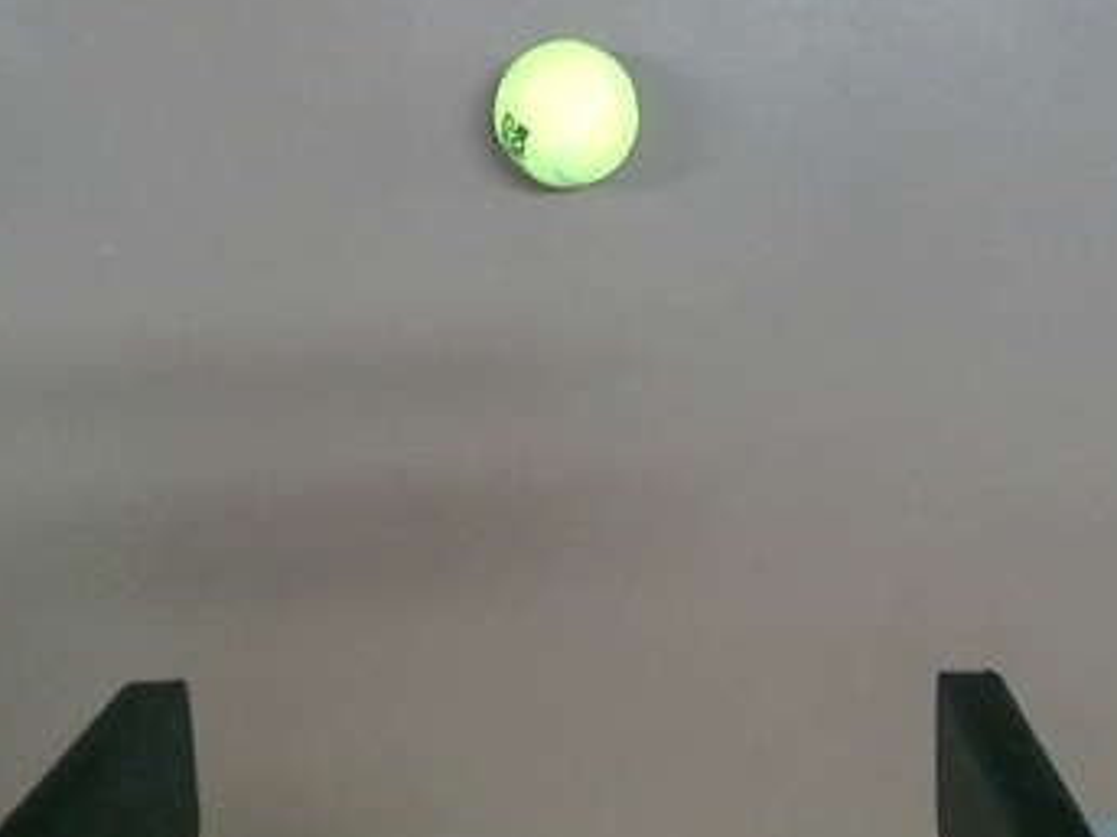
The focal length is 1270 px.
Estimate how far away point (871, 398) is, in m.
0.642
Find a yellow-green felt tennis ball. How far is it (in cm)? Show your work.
Pixel: (565, 96)
Endpoints: (566, 40), (566, 187)
Apparent span = 187 - 40 = 147 px
Physical span ≈ 6.7 cm
Depth = focal length · physical span / apparent span = 1270 · 6.7 / 147 = 57.9 cm
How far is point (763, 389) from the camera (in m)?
0.640
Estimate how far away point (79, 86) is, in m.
0.615
